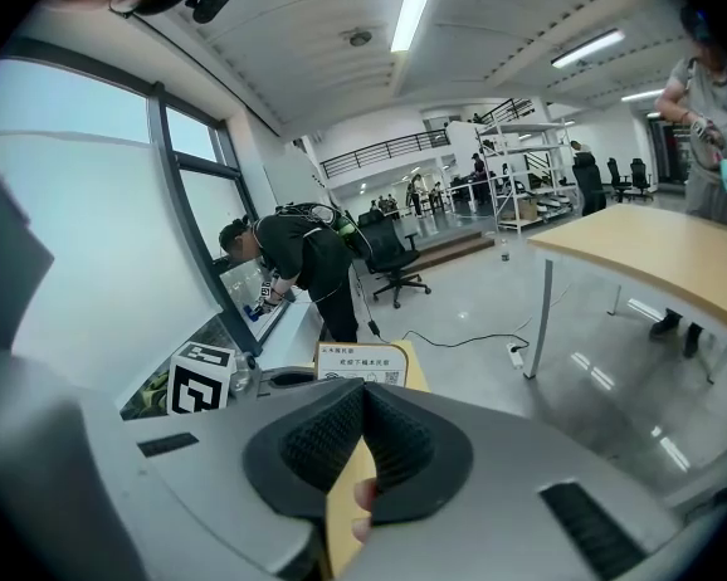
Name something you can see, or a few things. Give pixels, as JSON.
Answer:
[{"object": "card stand", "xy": [360, 365]}]

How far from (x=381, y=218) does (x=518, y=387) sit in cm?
221.8

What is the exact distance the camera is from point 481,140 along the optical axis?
8.167 ft

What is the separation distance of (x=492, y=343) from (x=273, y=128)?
3.590 m

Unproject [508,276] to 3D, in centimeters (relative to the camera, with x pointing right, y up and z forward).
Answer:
(149.0, 14.5, 166.4)

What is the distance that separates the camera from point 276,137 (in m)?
2.266

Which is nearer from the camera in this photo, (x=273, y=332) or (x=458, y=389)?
(x=458, y=389)

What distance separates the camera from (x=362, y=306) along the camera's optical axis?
7.065ft

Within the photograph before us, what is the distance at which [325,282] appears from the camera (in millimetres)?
1188

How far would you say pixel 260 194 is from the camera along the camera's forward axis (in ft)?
5.433

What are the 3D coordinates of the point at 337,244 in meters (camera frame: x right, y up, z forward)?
(-0.164, 0.290, 1.176)

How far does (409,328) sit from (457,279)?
0.915 meters

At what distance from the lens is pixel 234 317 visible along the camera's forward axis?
1.114 metres

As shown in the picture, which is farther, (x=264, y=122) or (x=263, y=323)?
(x=264, y=122)

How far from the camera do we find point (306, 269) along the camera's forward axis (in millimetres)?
1148

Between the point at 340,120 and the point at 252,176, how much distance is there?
1.883 m

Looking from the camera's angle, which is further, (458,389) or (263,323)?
(263,323)

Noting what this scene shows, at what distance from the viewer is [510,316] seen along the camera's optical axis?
3.977 ft
